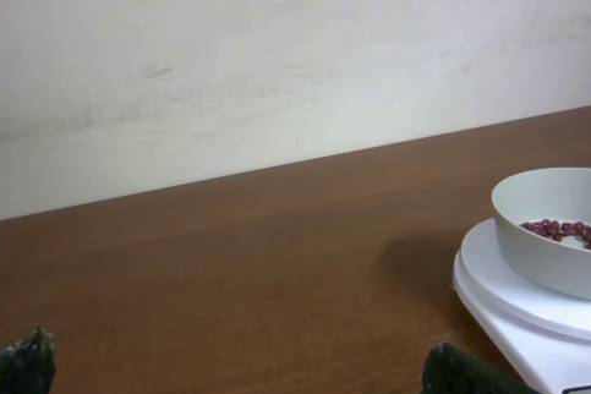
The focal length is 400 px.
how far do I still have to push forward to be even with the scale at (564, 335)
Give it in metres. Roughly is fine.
0.13 m

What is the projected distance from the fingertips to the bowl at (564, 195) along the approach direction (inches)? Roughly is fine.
9 in

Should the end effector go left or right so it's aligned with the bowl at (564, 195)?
right

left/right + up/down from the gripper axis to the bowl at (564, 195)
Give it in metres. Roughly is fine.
0.26 m to the right and 0.05 m down

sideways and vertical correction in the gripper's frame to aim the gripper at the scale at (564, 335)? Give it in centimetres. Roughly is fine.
21 cm to the right and 11 cm down

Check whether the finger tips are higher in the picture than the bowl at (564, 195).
no

